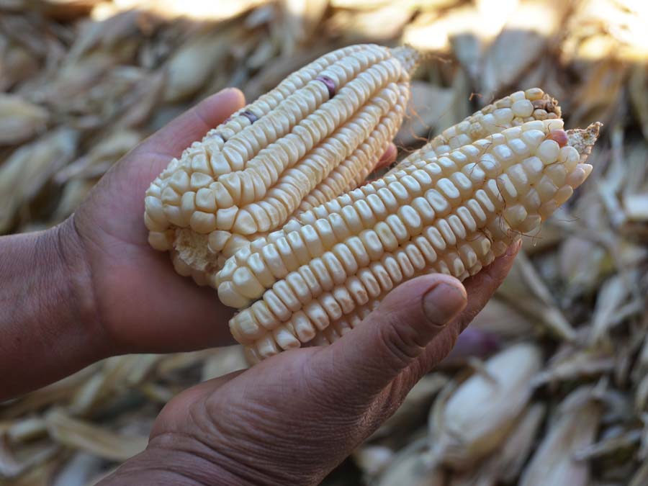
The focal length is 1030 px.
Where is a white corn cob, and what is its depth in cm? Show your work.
Position in the image: (399, 235)
Edges: (230, 324), (595, 137)
Size in pixels = sqrt((595 - 230)^2 + (324 - 137)^2) = 410 px
Real size ≈ 15.5 cm
Depth = focal length * real size / size in pixels = 1030 * 15.5 / 410 = 38.9 cm
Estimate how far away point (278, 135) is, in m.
0.45
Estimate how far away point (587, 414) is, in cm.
53.6
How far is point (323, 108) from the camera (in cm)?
45.3
